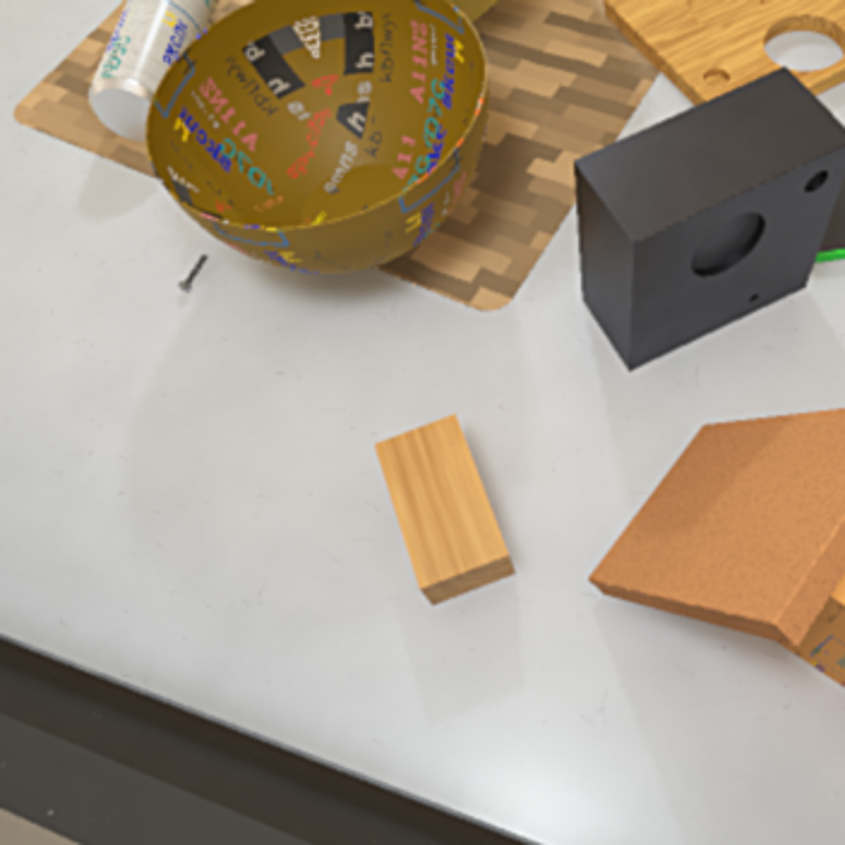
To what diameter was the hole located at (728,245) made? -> 0.038 meters
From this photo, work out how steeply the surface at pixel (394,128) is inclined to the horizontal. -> 46°
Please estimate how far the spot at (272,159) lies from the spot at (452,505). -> 0.263 meters
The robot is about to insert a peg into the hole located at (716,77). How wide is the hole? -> 0.016 meters
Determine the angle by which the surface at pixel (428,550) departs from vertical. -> 90°
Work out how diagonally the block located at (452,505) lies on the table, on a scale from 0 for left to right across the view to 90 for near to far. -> 73°
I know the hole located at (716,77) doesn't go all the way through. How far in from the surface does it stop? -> 0.005 meters
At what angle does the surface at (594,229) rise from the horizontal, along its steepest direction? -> 90°
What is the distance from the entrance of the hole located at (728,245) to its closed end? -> 0.005 meters
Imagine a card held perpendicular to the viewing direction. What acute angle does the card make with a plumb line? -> 60°
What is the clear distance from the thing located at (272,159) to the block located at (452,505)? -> 0.092 meters
